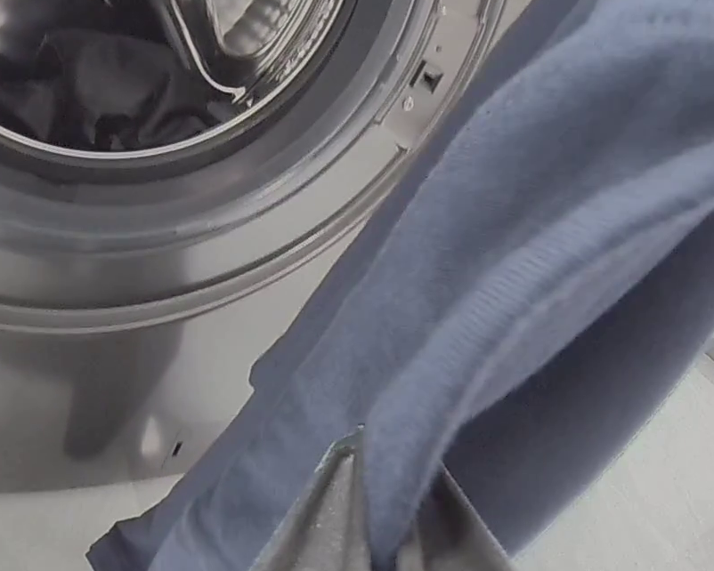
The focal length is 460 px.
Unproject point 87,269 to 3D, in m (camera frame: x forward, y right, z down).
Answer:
(0.259, -0.163, -0.004)

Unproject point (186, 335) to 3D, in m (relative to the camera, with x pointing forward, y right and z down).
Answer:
(0.334, -0.125, 0.040)

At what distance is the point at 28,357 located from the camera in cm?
27.4

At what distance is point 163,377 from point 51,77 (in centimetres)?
25.0

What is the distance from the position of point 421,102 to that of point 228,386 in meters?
0.288

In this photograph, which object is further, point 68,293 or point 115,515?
point 115,515

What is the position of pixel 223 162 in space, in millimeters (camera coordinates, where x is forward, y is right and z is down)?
(299, -92, -82)

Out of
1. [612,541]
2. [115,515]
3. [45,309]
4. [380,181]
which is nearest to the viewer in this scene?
[45,309]

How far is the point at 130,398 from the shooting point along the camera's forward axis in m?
0.351

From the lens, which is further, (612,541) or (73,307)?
(612,541)

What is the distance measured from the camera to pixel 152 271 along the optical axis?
11.26 inches

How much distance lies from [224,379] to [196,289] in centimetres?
11.2

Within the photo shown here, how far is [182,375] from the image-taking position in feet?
1.192

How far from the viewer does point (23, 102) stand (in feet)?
0.913

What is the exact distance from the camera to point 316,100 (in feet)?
0.947

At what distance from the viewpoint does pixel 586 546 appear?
2.193 feet

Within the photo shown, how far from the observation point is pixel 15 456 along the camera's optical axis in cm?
33.1

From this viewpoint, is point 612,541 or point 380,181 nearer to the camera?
point 380,181

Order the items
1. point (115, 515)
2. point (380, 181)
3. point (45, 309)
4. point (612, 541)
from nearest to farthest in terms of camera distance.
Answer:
point (45, 309) → point (380, 181) → point (115, 515) → point (612, 541)

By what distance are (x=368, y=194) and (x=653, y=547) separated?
2.857 ft

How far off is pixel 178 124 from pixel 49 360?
0.200 meters

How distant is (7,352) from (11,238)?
9.1 cm

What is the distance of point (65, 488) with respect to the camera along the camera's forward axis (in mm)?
396
